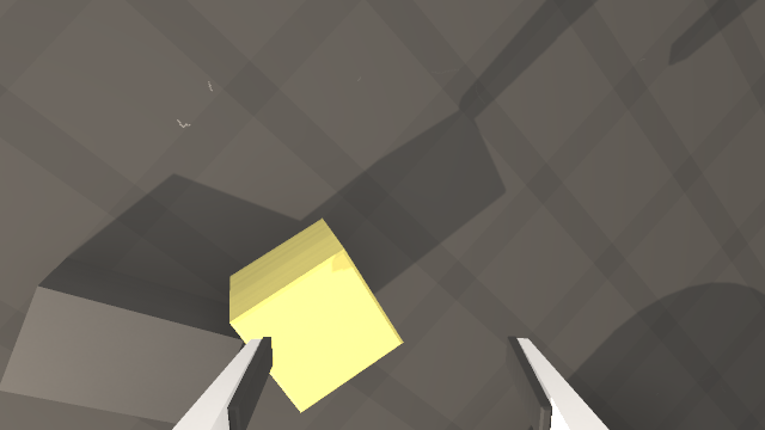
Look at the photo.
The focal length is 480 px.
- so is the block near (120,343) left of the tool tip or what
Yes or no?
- Yes.
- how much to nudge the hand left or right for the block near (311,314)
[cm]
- Should be 2 cm to the left.
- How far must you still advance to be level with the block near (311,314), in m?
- Around 0.02 m forward.
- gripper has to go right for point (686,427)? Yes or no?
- Yes.
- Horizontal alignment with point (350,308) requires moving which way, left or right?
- My answer: left.
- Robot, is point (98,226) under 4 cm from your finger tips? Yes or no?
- No.
